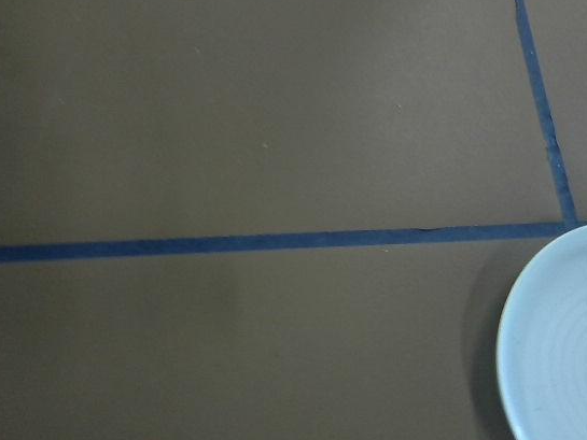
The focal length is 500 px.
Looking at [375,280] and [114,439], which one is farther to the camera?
[375,280]

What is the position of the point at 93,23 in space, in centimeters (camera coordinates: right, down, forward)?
(-13.7, -13.5, 34.1)

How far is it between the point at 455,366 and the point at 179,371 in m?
0.16

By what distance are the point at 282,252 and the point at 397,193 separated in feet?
0.28

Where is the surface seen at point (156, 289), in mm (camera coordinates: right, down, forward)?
(-81, 41, 298)

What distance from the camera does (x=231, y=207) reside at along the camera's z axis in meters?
0.32

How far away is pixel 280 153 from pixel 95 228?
124 millimetres

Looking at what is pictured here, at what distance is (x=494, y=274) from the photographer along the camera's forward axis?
318mm

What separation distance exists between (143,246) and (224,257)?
0.05 meters

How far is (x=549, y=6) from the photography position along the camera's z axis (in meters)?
0.37

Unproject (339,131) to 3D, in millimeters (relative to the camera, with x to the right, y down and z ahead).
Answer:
(31, -59, 334)

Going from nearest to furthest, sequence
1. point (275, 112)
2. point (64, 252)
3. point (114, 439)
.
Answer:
point (114, 439) → point (64, 252) → point (275, 112)

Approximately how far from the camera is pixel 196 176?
0.32m

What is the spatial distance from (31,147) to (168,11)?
0.13 m

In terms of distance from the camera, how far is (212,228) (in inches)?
12.23

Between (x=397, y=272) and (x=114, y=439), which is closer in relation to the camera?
(x=114, y=439)

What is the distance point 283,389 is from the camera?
287 millimetres

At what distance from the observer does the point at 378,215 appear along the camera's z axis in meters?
0.32

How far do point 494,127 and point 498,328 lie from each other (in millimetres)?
137

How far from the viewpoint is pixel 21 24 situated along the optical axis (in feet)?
1.11

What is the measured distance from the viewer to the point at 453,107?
346 mm

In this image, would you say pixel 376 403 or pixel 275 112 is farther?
pixel 275 112

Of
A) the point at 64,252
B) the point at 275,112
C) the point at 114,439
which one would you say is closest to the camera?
the point at 114,439
